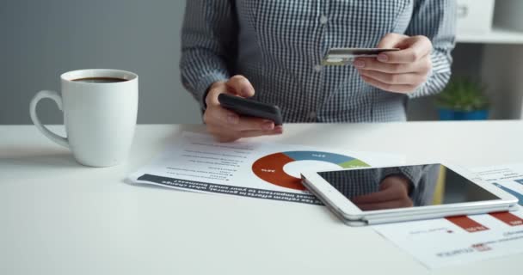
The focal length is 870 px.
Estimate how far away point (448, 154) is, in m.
1.000
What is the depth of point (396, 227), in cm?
80.1
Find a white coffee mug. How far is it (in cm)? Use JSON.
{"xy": [95, 114], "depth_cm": 90.3}
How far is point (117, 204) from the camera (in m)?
0.841
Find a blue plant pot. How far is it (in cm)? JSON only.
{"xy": [463, 115], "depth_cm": 215.2}
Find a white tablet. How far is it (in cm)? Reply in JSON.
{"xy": [405, 193], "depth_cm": 85.0}
